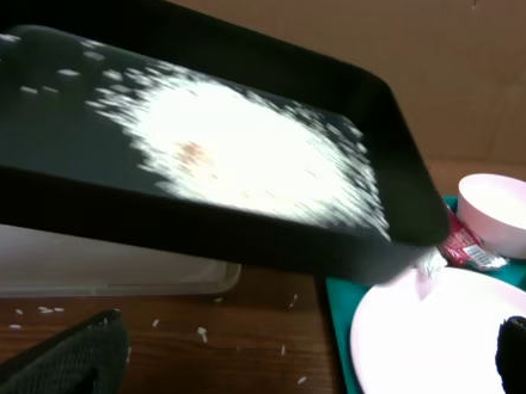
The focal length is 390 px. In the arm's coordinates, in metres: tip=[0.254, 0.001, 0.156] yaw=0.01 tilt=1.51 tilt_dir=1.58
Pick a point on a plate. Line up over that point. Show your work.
Plate: at (423, 340)
Where the gripper would land: below the image
Gap right in the image ≈ 0.102 m
Gap up in the image ≈ 0.136 m
Image right, in the arm's axes = (cos(yaw), sin(yaw)) = (cos(0.01), sin(0.01)) = (1.000, 0.010)
Image up, in the arm's axes = (-sin(yaw), cos(yaw)) = (-0.010, 1.000)
Move = gap right * image right + gap up * image up = 0.102 * (1.000, 0.010) + 0.136 * (-0.010, 1.000) = (0.101, 0.137) m
Goal = tip + move = (0.254, 0.001) + (0.101, 0.137) = (0.355, 0.138) m
Distance to move = sqrt(0.101^2 + 0.137^2) = 0.170 m
Lined up to begin with (within 0.02 m)? 0.170 >= 0.02, so no
